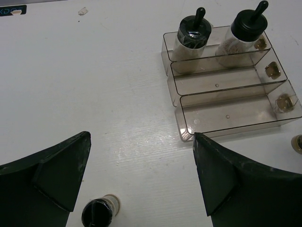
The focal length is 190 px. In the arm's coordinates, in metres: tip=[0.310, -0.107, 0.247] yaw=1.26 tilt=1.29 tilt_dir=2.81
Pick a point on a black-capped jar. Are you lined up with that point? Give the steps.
Black-capped jar: pixel (98, 212)
Where the gripper would land if lowered vertically: (138, 170)
Offset right in the image ~ -0.052 m
Offset up in the image ~ -0.066 m
Image right, in the arm's axes = (cos(yaw), sin(yaw)) = (cos(1.26), sin(1.26)) = (0.306, 0.952)
Image up, in the arm's axes = (-sin(yaw), cos(yaw)) = (-0.952, 0.306)
Move = offset right * image right + offset up * image up = -0.052 * (0.306, 0.952) + (-0.066) * (-0.952, 0.306) = (0.047, -0.070) m
Goal = tip + move = (0.310, -0.107) + (0.047, -0.070) = (0.357, -0.177) m
Length of the move = sqrt(0.047**2 + (-0.070)**2) = 0.084 m
Lined up (within 0.02 m)? 0.084 >= 0.02, so no
